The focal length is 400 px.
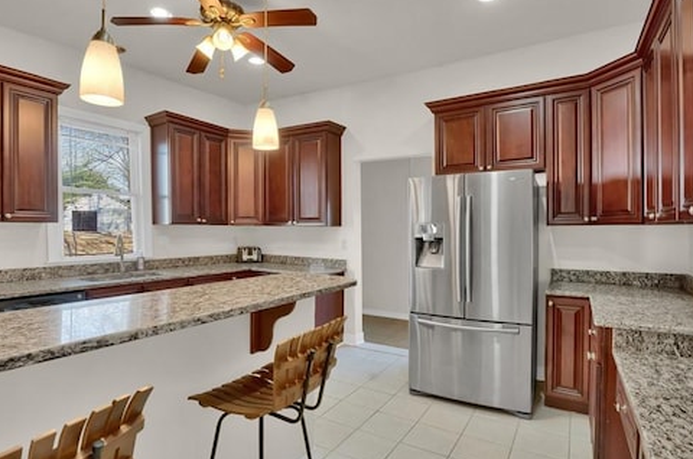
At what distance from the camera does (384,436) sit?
274cm

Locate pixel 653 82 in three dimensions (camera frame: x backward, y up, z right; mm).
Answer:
(-2297, 835, 1743)

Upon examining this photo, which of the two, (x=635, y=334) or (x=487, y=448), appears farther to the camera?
(x=487, y=448)

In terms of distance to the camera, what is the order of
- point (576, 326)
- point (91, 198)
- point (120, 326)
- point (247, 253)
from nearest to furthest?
point (120, 326) < point (576, 326) < point (91, 198) < point (247, 253)

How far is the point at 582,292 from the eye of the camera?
9.68 feet

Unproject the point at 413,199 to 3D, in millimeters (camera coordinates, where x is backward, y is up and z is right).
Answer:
(-3324, 247, 554)

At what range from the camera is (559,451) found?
2.57 m

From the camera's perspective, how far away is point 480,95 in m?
3.39

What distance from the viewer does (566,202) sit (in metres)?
3.13

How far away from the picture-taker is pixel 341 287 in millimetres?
1807

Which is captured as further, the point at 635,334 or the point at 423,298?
the point at 423,298

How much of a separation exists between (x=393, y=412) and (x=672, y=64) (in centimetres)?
274

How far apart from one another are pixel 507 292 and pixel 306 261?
2.55 metres

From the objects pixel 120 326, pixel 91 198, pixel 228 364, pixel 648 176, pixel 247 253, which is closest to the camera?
pixel 120 326

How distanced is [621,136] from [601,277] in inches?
46.4

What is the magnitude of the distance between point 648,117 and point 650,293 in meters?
1.23

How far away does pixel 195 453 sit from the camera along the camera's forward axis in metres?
1.60

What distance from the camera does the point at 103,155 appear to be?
3926mm

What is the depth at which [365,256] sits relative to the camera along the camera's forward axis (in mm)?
6166

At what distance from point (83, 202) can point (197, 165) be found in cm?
115

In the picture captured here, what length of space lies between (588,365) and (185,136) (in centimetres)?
422

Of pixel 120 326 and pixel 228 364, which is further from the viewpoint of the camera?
pixel 228 364

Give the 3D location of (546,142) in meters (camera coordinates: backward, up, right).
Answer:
(-3.19, 0.69, 1.58)
